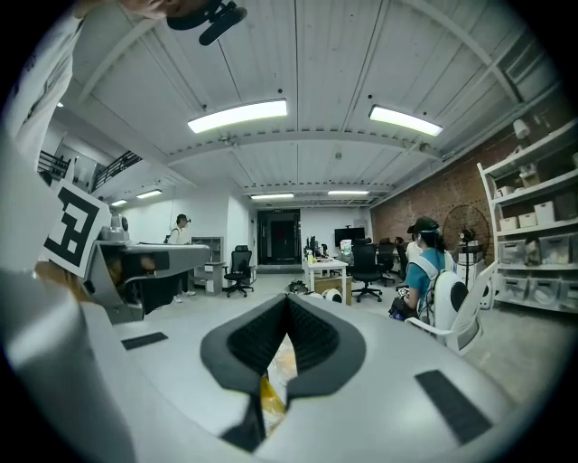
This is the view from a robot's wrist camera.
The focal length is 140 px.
Out of the spot at pixel (198, 179) and the spot at pixel (368, 144), the one further from the camera is the spot at pixel (198, 179).
The distance of the spot at pixel (227, 190) from the spot at pixel (368, 144) is about 3.2 m.
The spot at pixel (398, 189) sits 3.2 m from the camera.
The spot at pixel (227, 190) sits 3.1 m from the camera.
The spot at pixel (357, 178) lies at roughly 3.4 m from the camera.
The straight-line distance between the spot at pixel (198, 179) and the spot at pixel (357, 178) is 4.3 m.
